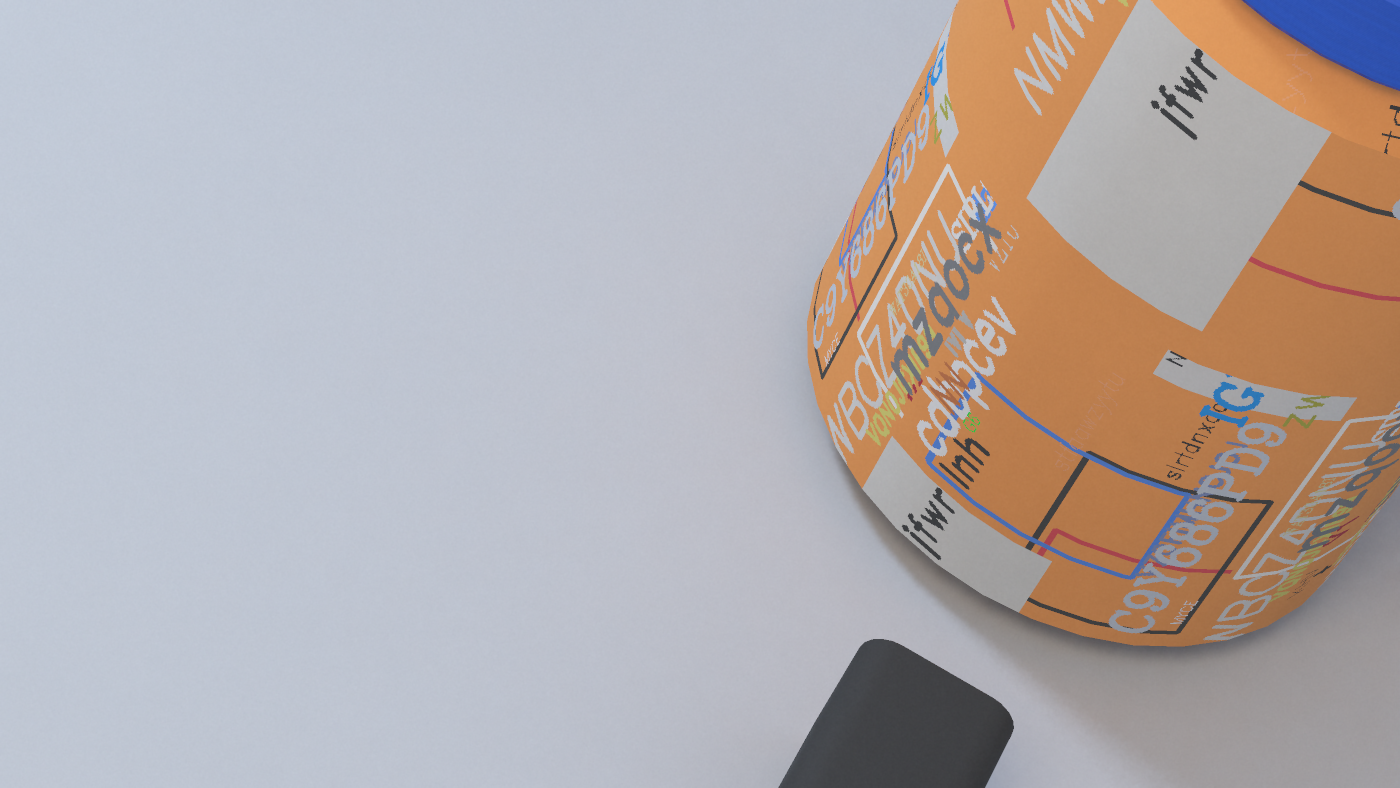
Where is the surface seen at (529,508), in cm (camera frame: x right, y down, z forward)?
(-2.3, 1.6, 48.2)

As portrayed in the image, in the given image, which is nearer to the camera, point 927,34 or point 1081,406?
point 1081,406

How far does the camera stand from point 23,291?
479 mm

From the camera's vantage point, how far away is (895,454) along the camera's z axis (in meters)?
0.485

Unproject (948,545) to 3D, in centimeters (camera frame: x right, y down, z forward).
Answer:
(3.4, 2.1, 48.6)

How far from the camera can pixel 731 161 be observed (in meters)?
0.534

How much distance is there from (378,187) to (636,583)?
7.4cm

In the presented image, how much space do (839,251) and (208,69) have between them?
96mm

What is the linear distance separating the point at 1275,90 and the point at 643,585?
4.64 inches

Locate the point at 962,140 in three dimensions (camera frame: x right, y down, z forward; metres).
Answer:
(0.034, -0.033, 0.457)

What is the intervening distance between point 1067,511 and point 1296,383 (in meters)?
0.040

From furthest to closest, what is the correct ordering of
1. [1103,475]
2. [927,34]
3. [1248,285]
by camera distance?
[927,34] → [1103,475] → [1248,285]

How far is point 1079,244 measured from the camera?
0.442 metres

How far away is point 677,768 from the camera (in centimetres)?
46.3

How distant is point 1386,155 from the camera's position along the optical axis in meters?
0.413

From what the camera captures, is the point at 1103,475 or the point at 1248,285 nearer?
the point at 1248,285

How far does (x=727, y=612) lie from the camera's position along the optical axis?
0.481m

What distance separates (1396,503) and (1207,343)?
101 mm

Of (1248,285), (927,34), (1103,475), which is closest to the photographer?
(1248,285)

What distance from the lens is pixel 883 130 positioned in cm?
54.8

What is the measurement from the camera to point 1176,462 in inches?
18.08

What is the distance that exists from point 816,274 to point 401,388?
7.1 centimetres

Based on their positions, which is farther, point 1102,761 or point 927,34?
point 927,34
